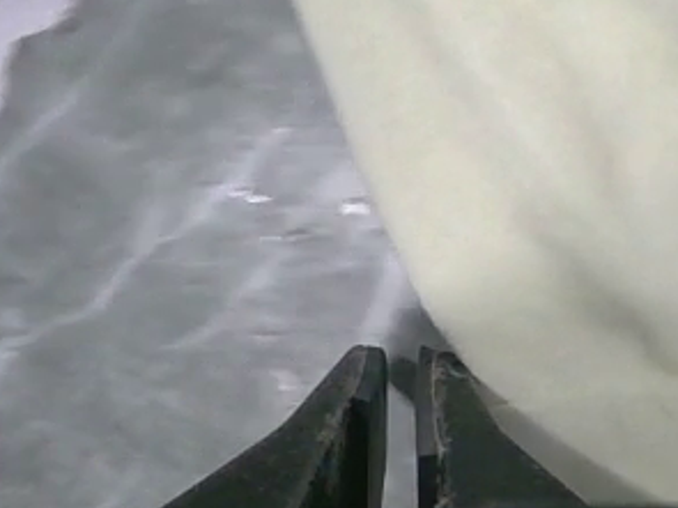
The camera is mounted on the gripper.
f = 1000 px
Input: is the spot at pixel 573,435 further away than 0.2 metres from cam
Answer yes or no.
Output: No.
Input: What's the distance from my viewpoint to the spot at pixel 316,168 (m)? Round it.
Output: 0.15 metres.
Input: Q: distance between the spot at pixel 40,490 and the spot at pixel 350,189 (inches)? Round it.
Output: 4 inches.
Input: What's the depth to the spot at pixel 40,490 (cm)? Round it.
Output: 20 centimetres.
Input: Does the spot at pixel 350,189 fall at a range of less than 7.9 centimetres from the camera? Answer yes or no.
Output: No.
